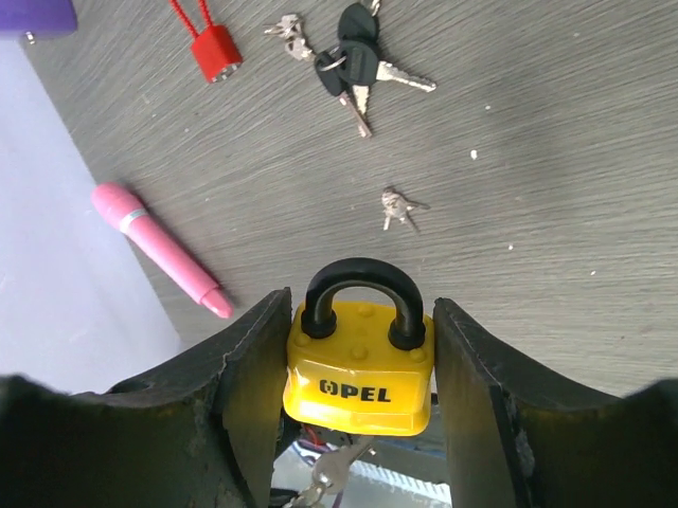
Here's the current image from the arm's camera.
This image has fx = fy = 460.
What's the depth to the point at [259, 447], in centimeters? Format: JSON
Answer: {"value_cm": 9.7}
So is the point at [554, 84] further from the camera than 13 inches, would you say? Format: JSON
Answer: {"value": false}
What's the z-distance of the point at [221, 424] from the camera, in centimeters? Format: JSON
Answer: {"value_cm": 7.4}
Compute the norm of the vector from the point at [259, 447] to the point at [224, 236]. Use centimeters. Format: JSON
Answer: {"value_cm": 42.8}
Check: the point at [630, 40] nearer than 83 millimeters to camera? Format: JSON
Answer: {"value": false}
